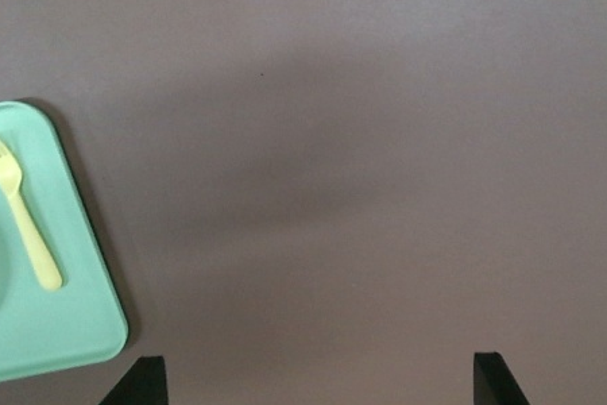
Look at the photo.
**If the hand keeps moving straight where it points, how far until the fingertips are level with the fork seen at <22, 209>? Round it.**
about 0.32 meters

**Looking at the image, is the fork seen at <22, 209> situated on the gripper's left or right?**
left

